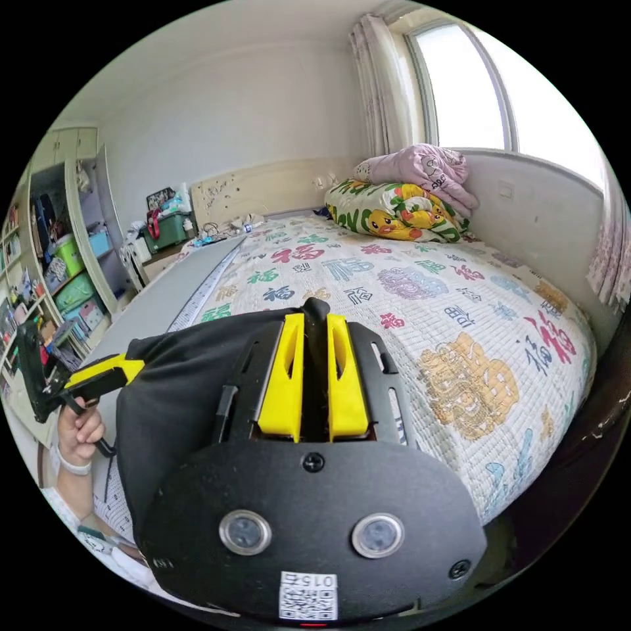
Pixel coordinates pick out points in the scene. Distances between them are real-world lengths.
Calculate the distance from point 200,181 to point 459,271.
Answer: 103.8 inches
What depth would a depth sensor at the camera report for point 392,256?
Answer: 27.1 inches
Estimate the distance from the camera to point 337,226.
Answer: 48.5 inches
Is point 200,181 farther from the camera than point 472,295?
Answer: yes
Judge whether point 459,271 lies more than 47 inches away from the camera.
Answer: no
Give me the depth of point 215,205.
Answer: 70.0 inches
